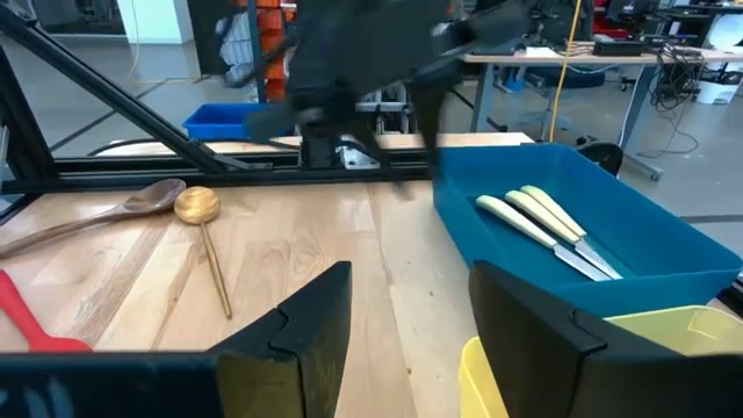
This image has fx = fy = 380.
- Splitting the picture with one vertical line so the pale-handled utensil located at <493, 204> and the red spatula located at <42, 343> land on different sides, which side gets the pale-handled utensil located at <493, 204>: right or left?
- Right.
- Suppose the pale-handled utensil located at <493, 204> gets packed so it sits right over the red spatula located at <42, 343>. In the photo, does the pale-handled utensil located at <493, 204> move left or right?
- Left.
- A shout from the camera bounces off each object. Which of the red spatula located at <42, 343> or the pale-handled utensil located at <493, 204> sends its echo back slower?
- The pale-handled utensil.
